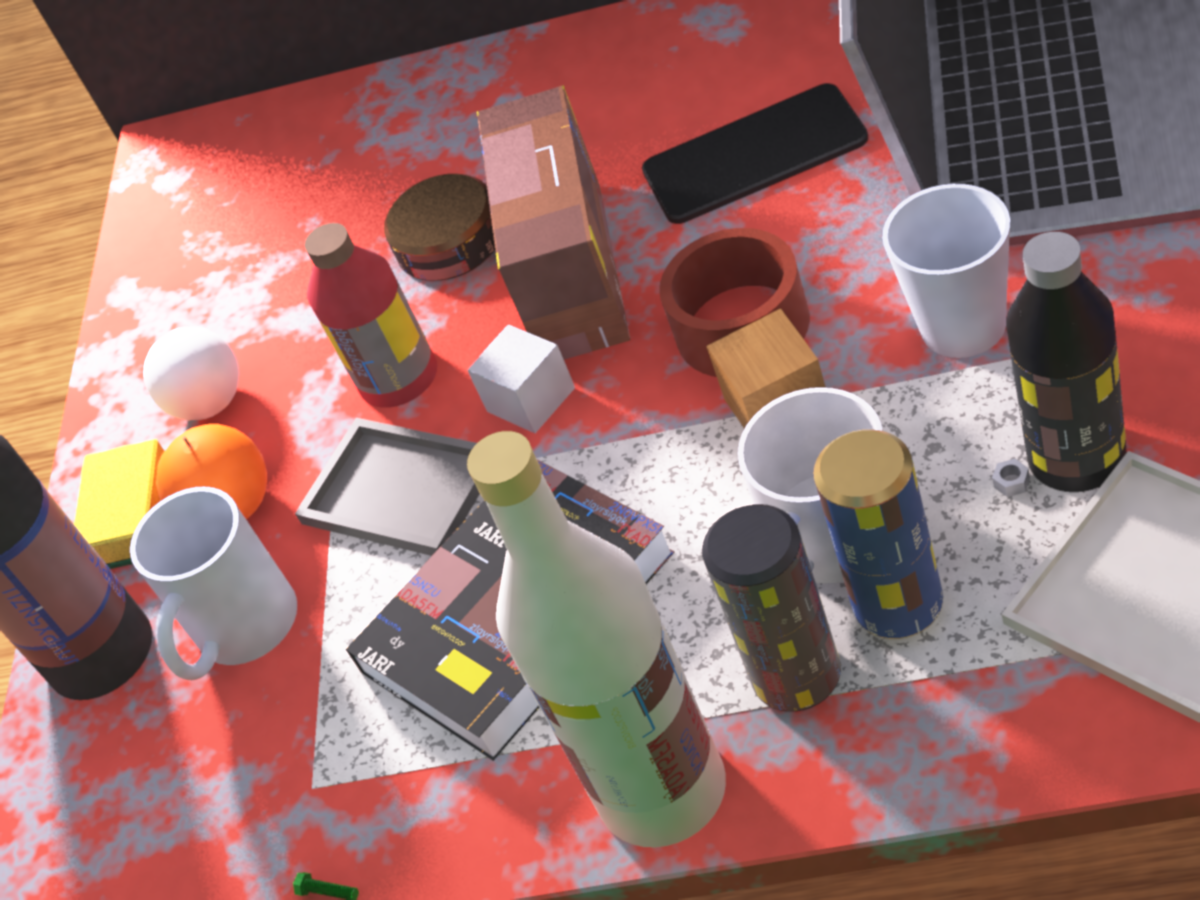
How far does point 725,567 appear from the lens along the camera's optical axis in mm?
980

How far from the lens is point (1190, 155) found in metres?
1.247

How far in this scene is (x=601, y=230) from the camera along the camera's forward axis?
131.0 centimetres

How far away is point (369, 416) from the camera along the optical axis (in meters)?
1.317

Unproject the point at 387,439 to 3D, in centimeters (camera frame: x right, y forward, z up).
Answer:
(-14.6, 129.2, 0.7)

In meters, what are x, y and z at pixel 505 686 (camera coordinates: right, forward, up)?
(-0.055, 1.102, -0.139)

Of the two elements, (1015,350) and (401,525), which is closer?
(1015,350)

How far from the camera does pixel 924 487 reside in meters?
1.147

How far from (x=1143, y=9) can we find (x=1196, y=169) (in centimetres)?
17.3

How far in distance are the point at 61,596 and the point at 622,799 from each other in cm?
38.7

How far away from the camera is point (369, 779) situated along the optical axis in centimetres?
112.1

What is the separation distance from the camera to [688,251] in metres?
1.265

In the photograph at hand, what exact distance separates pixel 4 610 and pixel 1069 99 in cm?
78.9

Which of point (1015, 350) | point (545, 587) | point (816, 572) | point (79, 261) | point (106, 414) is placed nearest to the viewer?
point (545, 587)

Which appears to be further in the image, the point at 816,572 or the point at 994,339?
the point at 994,339

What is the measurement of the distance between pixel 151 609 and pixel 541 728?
1.011 feet

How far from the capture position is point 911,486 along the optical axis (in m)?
0.996
